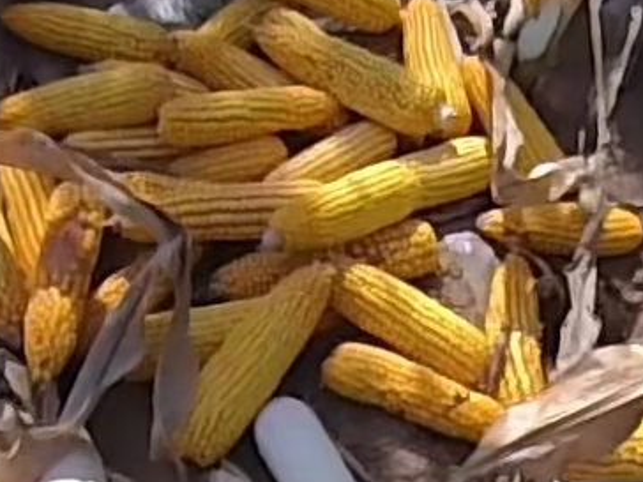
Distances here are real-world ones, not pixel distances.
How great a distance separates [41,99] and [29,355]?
0.278 meters

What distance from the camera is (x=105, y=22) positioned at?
106.3 cm

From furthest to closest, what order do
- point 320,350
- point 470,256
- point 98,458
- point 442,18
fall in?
point 442,18 → point 470,256 → point 320,350 → point 98,458

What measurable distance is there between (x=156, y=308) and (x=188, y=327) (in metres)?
0.034

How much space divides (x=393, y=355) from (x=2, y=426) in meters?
0.310

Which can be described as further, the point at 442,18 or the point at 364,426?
the point at 442,18

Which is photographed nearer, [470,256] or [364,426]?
[364,426]

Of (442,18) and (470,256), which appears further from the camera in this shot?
(442,18)

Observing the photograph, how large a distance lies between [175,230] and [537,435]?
12.24 inches

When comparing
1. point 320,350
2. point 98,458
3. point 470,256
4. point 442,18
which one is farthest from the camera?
point 442,18

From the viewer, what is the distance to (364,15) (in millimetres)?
1125

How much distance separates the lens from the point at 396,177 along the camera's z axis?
36.89 inches

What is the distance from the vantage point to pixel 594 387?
81.5 centimetres

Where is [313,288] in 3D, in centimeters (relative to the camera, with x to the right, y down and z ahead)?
(-0.7, 3.8, 87.3)

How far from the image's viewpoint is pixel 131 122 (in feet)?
3.275

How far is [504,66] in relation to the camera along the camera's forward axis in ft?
3.537

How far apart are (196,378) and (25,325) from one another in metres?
0.141

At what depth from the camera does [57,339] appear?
835mm

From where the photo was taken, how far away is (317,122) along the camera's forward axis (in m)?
1.025

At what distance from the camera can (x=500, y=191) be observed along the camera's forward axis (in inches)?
36.48

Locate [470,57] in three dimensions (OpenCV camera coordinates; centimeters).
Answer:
(14.3, -17.7, 107.7)

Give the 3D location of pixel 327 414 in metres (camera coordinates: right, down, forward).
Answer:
(0.004, 0.138, 0.875)

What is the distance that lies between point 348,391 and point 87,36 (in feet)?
1.503
